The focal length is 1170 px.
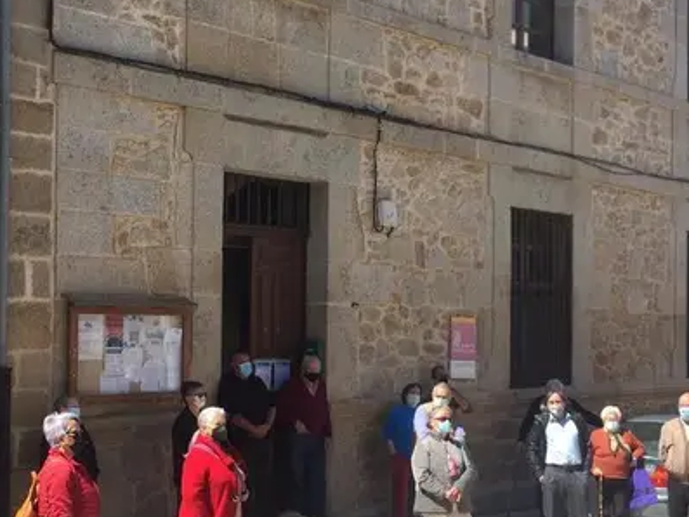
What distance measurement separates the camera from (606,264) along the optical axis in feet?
52.0

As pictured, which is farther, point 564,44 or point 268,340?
point 564,44

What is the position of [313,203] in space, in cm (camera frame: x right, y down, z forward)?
(-32, -56, 1203)

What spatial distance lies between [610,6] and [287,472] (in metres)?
8.47

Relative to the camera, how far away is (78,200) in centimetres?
960

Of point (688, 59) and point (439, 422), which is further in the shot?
point (688, 59)

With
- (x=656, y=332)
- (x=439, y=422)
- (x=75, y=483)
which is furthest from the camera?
(x=656, y=332)

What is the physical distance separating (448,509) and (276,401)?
253 centimetres

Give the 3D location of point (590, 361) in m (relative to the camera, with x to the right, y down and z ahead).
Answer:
(3.26, 1.36, 15.37)

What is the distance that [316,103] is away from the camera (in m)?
11.7

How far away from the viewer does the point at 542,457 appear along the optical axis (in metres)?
10.6

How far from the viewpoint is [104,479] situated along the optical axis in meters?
9.67

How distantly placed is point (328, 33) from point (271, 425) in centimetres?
403

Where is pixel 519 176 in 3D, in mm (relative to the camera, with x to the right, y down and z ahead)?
(2147, -1008, 14322)

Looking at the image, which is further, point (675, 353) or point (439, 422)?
point (675, 353)

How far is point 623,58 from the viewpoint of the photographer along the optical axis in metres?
16.3

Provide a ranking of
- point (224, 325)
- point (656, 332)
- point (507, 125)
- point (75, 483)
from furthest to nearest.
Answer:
point (656, 332) → point (507, 125) → point (224, 325) → point (75, 483)

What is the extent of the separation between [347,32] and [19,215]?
444 centimetres

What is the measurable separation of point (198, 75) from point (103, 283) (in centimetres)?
215

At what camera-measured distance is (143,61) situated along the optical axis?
33.4 feet

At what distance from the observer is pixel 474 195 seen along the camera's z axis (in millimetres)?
13689

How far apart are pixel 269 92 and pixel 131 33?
5.29ft

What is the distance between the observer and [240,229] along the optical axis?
11.6 m
